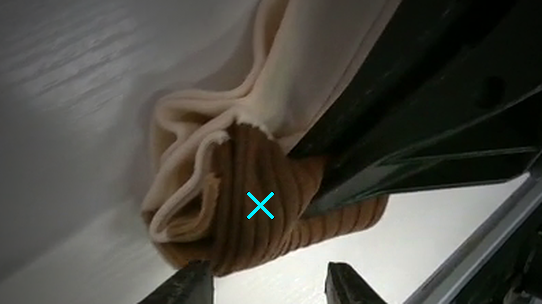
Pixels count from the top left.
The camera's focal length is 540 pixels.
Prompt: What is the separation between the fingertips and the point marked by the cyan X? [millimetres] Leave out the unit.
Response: 22

